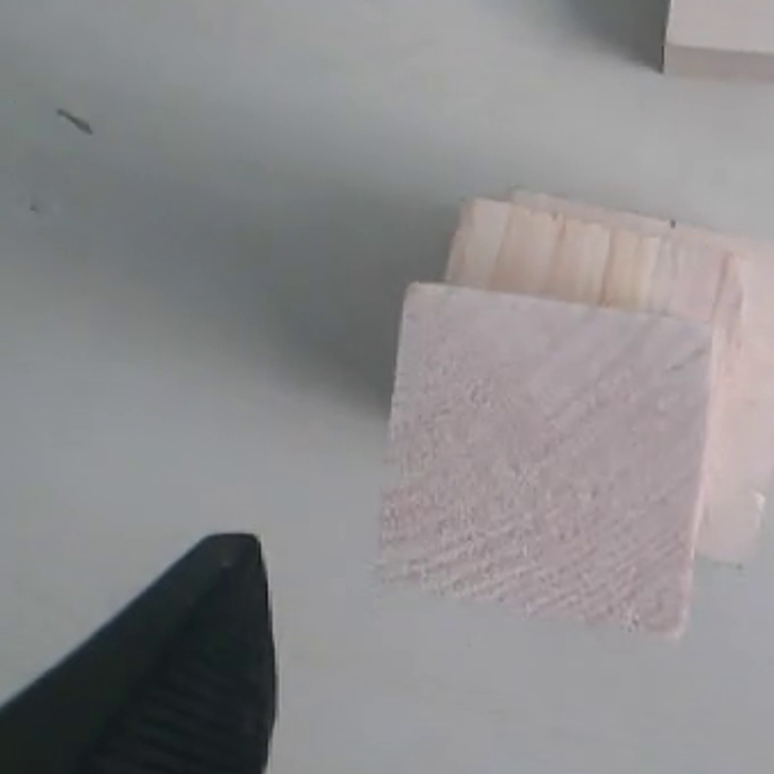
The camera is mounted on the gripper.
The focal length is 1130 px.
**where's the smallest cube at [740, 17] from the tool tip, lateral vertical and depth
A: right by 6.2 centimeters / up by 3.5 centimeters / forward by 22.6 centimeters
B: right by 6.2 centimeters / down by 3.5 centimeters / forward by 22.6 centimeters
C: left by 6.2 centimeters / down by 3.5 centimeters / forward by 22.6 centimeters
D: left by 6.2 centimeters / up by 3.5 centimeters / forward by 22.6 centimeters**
A

